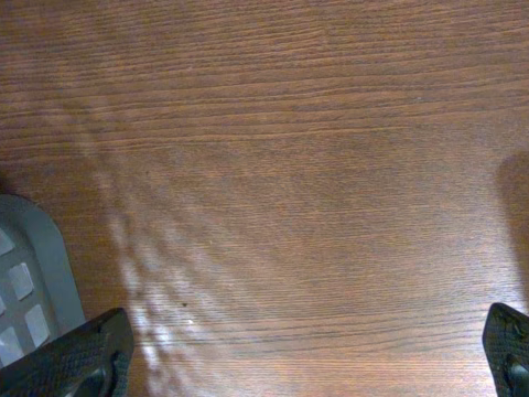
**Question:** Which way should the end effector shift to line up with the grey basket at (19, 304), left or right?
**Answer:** Left

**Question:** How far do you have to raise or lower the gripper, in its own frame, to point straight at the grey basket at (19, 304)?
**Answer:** Down by 8.5 cm

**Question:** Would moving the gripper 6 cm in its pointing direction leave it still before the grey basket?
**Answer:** Yes

